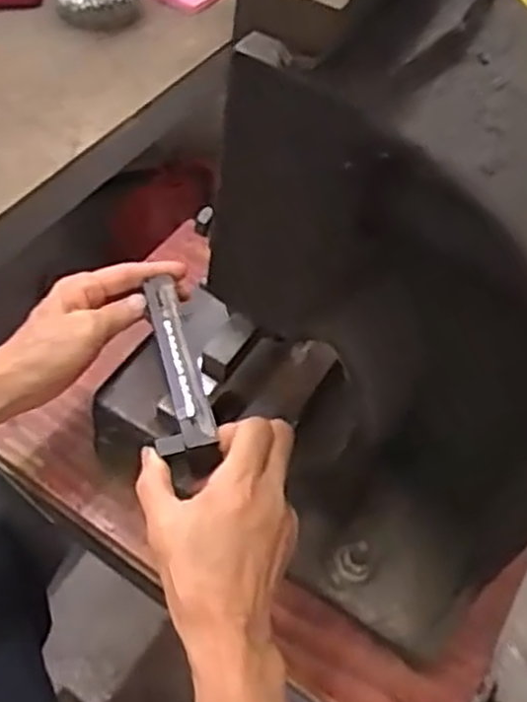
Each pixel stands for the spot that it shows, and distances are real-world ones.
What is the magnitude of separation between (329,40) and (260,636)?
0.957 feet

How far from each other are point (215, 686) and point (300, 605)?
0.174m

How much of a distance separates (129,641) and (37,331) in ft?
2.510

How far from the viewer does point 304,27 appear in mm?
262

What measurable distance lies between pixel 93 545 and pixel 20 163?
1.208 feet

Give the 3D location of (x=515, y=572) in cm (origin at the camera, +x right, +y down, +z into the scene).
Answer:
(17.4, 15.2, 56.4)

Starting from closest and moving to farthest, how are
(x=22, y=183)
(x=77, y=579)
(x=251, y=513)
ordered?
(x=251, y=513), (x=22, y=183), (x=77, y=579)

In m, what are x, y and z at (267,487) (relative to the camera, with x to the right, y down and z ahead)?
(0.002, 0.072, 0.418)

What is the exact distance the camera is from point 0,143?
0.727 metres

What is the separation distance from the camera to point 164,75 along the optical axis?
0.799 m

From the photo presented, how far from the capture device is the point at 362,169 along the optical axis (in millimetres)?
308

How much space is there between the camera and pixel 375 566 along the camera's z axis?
545mm

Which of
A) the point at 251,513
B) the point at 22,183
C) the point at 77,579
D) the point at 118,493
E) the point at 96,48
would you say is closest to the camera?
the point at 251,513

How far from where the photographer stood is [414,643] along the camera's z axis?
1.730ft

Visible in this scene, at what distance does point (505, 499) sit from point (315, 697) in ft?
0.585

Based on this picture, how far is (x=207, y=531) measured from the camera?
15.97 inches

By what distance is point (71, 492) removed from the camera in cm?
58.5

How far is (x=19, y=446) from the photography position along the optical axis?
1.938 feet

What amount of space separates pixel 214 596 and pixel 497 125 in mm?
263

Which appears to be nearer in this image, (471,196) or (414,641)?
(471,196)

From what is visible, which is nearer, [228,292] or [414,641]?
[228,292]

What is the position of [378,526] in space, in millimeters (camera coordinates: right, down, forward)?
(78, 119, 548)
